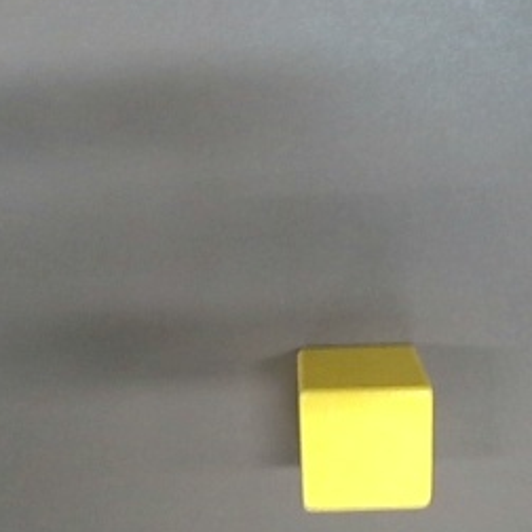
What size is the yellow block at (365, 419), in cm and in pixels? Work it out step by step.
Real size ≈ 6.5 cm
Opposite edges: (365, 347), (365, 509)
Apparent size = 509 - 347 = 162 px
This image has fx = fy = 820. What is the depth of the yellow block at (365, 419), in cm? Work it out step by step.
Depth = focal length * real size / apparent size = 820 * 6.5 / 162 = 32.9 cm
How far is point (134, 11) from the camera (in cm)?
31.6
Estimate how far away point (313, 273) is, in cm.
34.0
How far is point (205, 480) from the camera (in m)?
0.36
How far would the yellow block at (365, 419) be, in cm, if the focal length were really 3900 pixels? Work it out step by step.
Depth = focal length * real size / apparent size = 3900 * 6.5 / 162 = 156.5 cm
